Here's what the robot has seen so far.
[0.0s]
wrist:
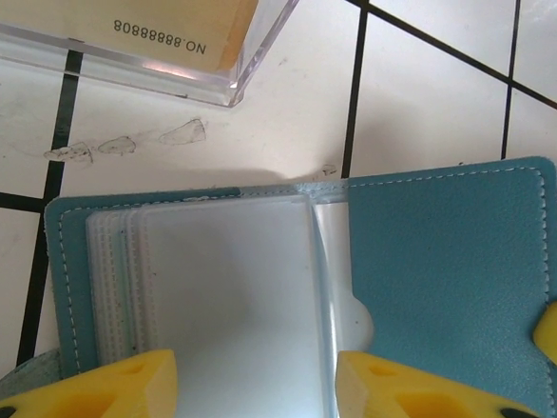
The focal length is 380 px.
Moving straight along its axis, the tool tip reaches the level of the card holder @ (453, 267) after 2.8 cm.
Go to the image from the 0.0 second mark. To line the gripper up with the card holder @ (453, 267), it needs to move 6.0 cm right.
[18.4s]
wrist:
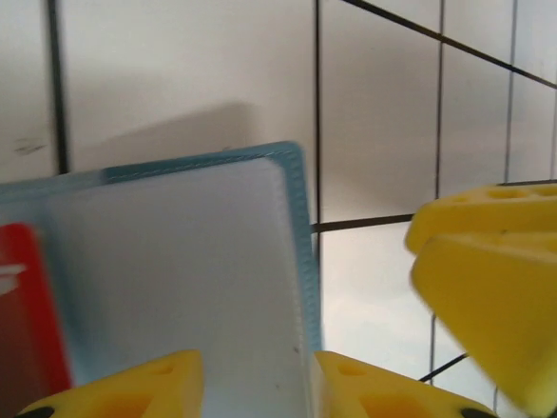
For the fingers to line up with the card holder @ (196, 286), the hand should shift 1.9 cm left.
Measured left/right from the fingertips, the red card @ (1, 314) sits 5.8 cm left.
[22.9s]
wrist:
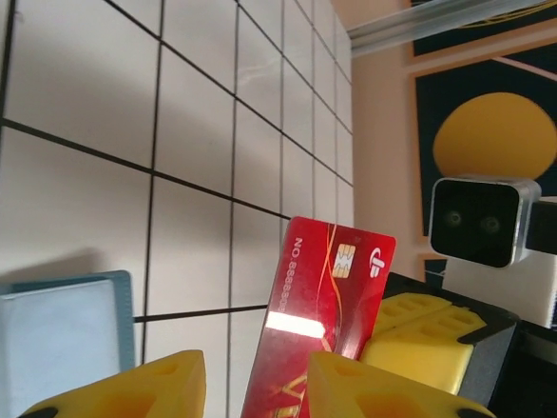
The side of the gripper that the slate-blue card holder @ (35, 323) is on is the left.
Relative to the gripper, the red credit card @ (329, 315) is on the right.
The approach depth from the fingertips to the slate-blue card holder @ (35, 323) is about 6.8 cm.
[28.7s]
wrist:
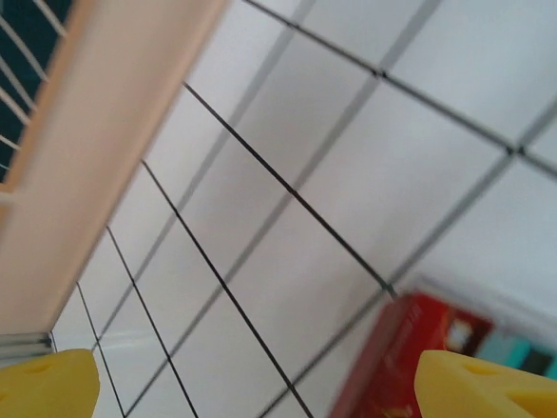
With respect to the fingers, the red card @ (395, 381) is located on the right.
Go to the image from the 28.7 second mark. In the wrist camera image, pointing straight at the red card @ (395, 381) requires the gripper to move down.
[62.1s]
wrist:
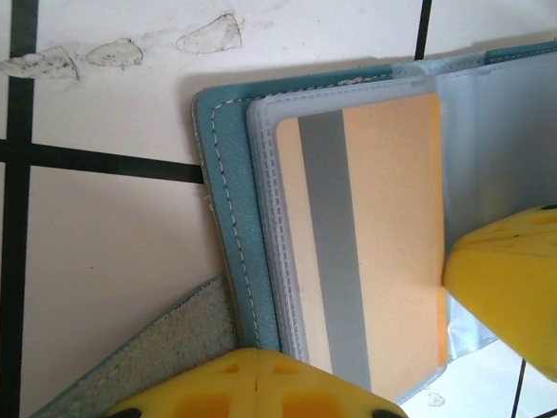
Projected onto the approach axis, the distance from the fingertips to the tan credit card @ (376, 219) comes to 1.9 cm.
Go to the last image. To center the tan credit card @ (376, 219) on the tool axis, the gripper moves 3.1 cm right and 3.2 cm up.
